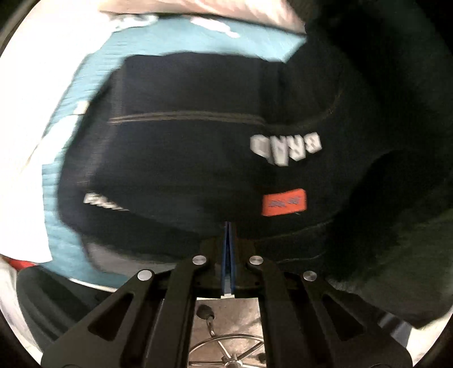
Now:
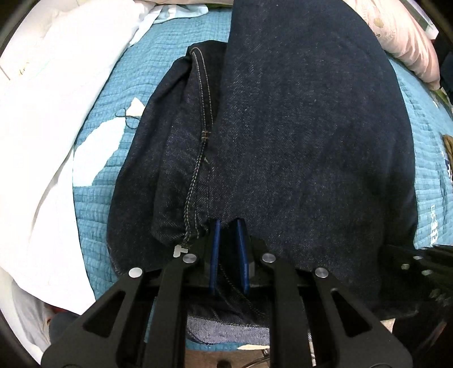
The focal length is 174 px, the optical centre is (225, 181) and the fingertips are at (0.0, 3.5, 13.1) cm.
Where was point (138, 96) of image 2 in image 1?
[86, 98]
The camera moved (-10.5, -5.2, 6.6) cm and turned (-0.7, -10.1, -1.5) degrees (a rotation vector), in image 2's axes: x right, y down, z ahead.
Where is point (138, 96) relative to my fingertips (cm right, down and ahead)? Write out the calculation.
In image 1: (86, 98)
Lens distortion: too large to triangulate
Depth ≈ 22.8 cm
Right of the camera ≈ -13.9 cm
Down from the camera ≈ -13.6 cm
Offset = (right, down, depth) - fingertips = (-13.9, -13.6, 22.8) - (0.0, 3.5, 13.1) = (-13.9, -17.1, 9.7) cm
Would the fingertips close on that exact spot? no
